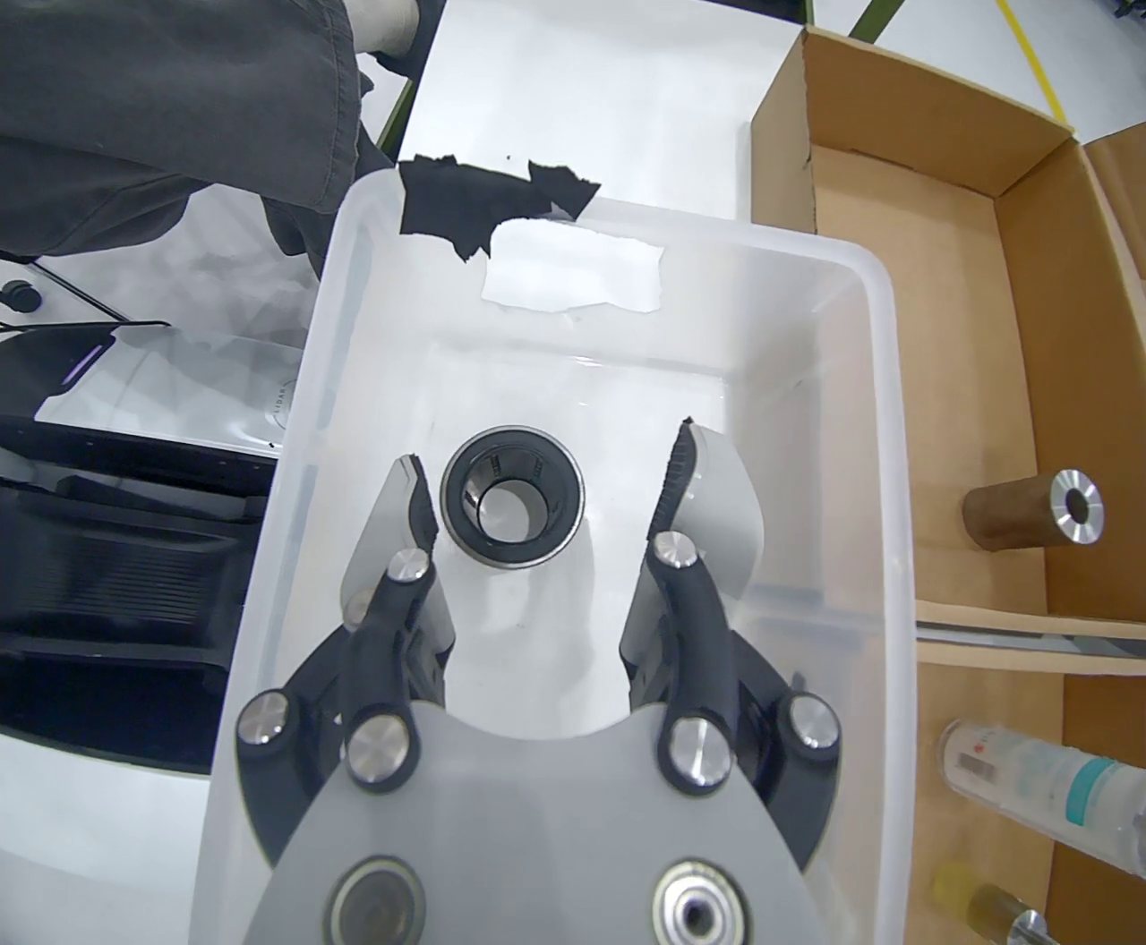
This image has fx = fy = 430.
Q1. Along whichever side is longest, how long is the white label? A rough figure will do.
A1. About 7 centimeters, I think.

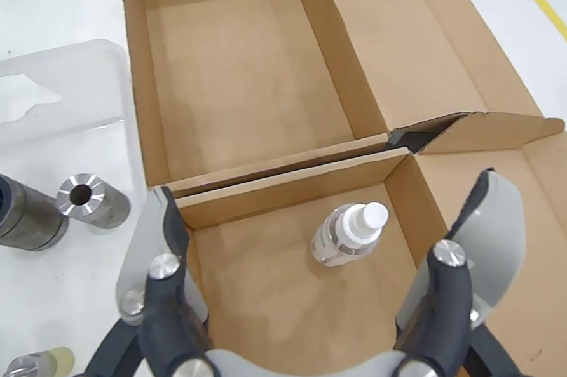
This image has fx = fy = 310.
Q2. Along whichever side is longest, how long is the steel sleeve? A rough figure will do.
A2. About 6 centimeters, I think.

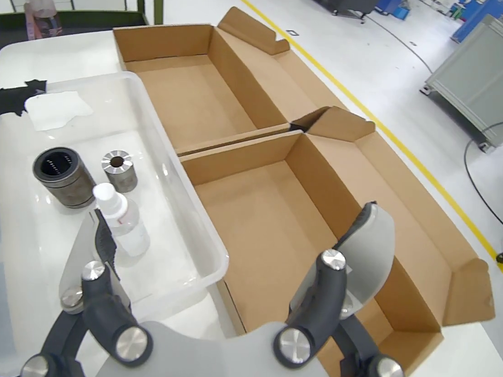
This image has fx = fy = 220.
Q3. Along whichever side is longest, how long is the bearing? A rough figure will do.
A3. About 8 centimeters, I think.

